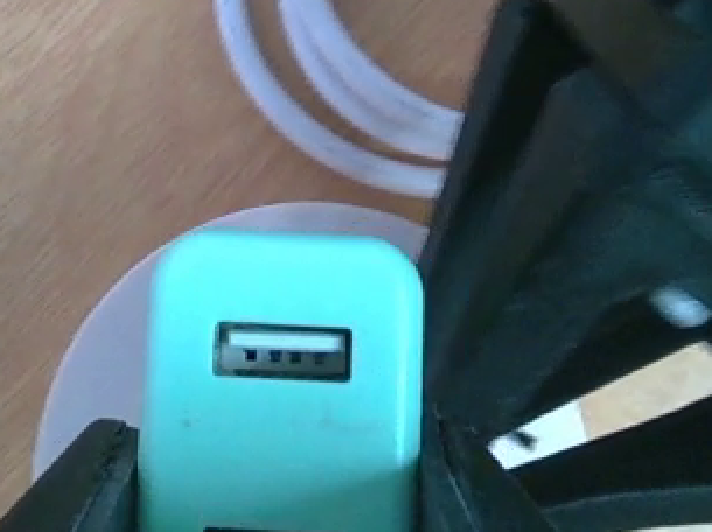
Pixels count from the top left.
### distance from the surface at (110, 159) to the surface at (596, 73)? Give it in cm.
Somewhere around 13 centimetres.

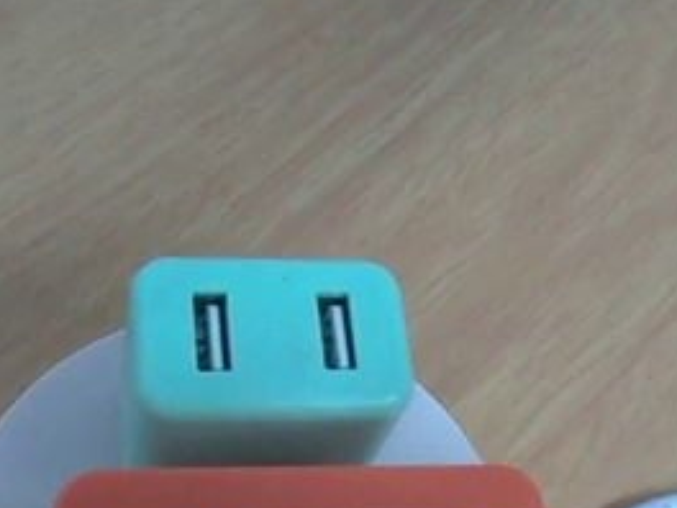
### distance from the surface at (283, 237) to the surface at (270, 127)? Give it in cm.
Somewhere around 3 centimetres.

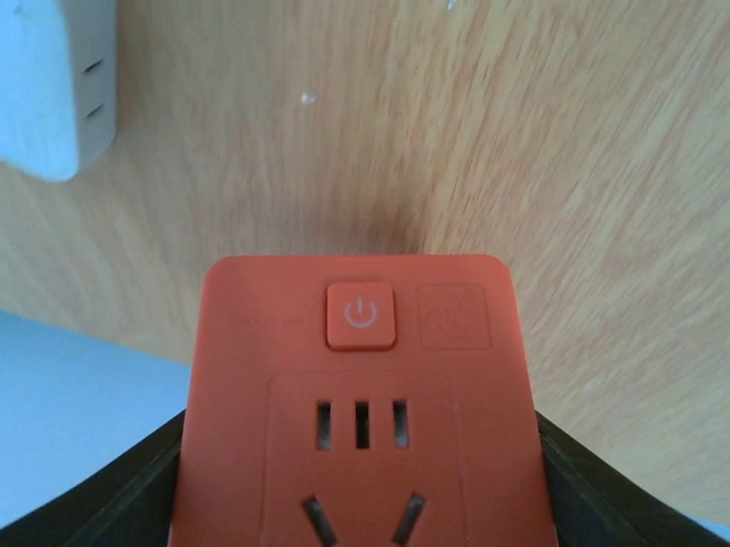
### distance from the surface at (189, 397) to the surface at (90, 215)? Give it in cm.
Somewhere around 12 centimetres.

